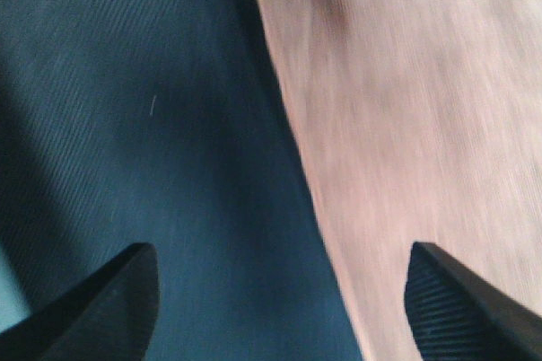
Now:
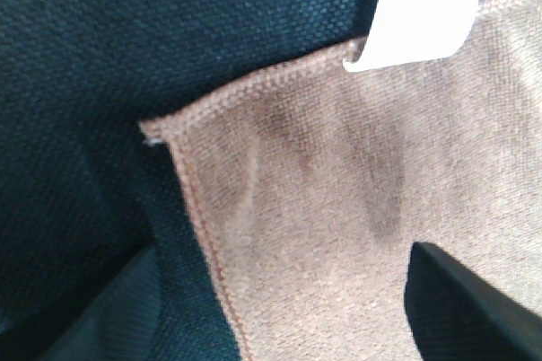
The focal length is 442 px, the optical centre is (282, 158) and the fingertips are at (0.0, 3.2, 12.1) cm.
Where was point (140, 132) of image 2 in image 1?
out of view
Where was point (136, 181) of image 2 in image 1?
[237, 25]
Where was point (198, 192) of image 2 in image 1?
[274, 38]
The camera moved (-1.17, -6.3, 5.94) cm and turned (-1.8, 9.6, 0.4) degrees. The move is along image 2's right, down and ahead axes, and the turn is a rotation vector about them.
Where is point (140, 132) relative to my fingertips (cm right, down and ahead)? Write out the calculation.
Match in image 1: out of view, so can't triangulate
Depth ~ 10.6 cm
Right of the camera = (x - centre x) * depth / focal length = (140 - 282) * 10.6 / 442 = -3.4 cm
Down from the camera = (y - centre y) * depth / focal length = (132 - 158) * 10.6 / 442 = -0.6 cm
From the fingertips = (right, down, depth) - fingertips = (-3.4, -0.6, 10.6) - (0.0, 3.2, 12.1) = (-3.4, -3.8, -1.5) cm
Between the fingers? no
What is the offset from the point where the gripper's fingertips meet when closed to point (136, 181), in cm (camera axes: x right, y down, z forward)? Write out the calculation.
Match in image 1: (237, 25)
Lens distortion: small
Corrected for the turn = (237, 25) rotated by (1.8, -9.6, -0.4) degrees = (158, 6)
Parallax in y = 6 - 181 = -175 px
Pixels from centre = 6 - 158 = -152 px
Depth = (focal length * move down - pixels from centre * move ahead) / parallax = (442 * (-6.3) - (-152) * 5.94) / (-175) = (-2784.6 - (-902.88)) / (-175) = -1881.72 / (-175) = 10.8 cm
Right of the camera = (x - centre x) * depth / focal length = (136 - 282) * 10.8 / 442 = -3.6 cm
Down from the camera = (y - centre y) * depth / focal length = (181 - 158) * 10.8 / 442 = 0.6 cm
From the fingertips = (right, down, depth) - fingertips = (-3.6, 0.6, 10.8) - (0.0, 3.2, 12.1) = (-3.6, -2.6, -1.3) cm
Between the fingers? no
